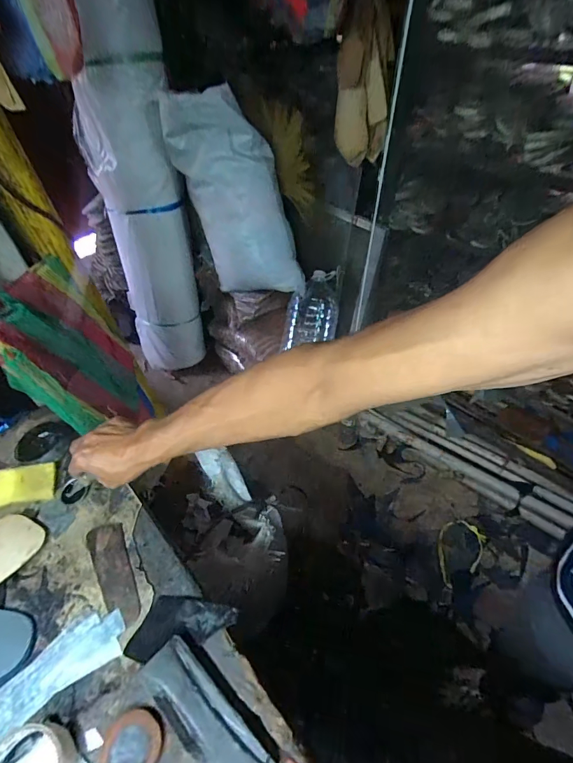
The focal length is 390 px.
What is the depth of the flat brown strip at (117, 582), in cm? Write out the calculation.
Edges: (101, 525), (127, 628)
Real size ~ 13.5 cm
Size in the image = sqrt((127 - 101)**2 + (628 - 525)**2) = 106 px
Distance from the camera = focal length * real size / size in the image = 390 * 13.5 / 106 = 49.7 cm
